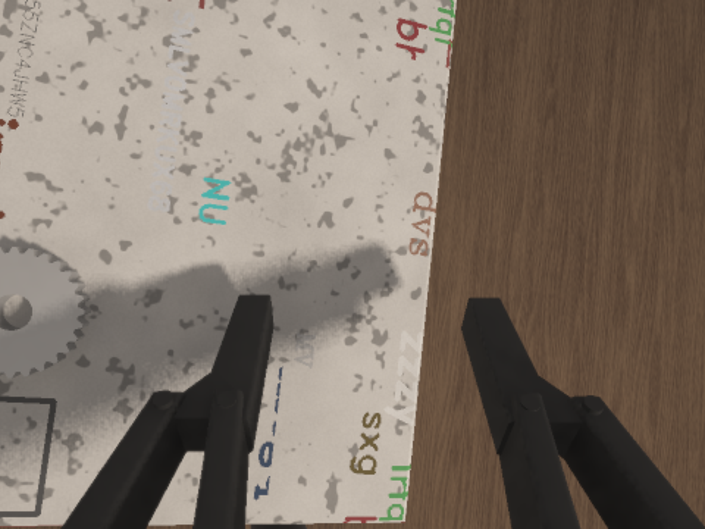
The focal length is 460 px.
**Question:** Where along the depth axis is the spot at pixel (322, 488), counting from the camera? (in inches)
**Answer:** 6.5 inches.

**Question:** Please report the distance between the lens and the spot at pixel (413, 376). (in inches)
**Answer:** The camera is 6.9 inches from the spot at pixel (413, 376).

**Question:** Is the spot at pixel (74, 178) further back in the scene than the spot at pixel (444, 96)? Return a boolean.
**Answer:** false

